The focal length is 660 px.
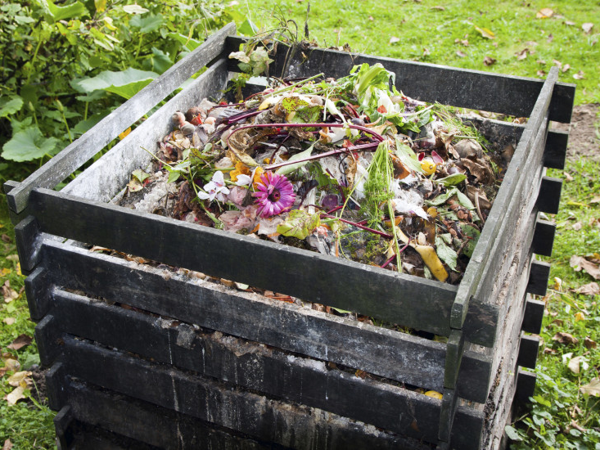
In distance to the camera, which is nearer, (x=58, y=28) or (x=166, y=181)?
(x=166, y=181)

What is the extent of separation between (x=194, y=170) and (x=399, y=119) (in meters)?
0.84

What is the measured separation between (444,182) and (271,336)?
1007 millimetres

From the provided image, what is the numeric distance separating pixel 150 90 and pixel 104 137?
1.19 feet

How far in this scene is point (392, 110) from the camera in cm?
266

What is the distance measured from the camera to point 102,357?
2376 mm

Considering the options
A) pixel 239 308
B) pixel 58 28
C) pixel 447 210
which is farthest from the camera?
pixel 58 28

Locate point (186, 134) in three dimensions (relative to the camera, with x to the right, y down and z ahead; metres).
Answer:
(-0.51, -0.41, 2.98)

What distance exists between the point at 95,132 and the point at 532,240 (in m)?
2.13

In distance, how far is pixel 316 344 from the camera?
2.04 meters

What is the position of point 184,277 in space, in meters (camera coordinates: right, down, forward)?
(-0.38, 0.17, 2.17)

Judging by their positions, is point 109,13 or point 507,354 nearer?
point 507,354

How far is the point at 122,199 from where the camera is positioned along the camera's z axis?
2.73m

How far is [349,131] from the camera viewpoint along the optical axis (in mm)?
2412

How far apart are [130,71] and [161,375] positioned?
2.22 m

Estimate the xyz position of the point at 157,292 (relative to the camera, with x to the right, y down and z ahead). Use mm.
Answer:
(-473, 225, 2198)

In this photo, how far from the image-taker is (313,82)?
3148 millimetres

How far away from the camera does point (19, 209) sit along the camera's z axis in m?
2.20

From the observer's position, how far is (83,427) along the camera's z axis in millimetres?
2628

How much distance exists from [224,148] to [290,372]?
1.00m

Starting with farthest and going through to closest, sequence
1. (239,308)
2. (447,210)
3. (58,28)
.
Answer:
1. (58,28)
2. (447,210)
3. (239,308)

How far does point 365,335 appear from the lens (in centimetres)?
196

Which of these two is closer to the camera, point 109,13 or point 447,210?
point 447,210
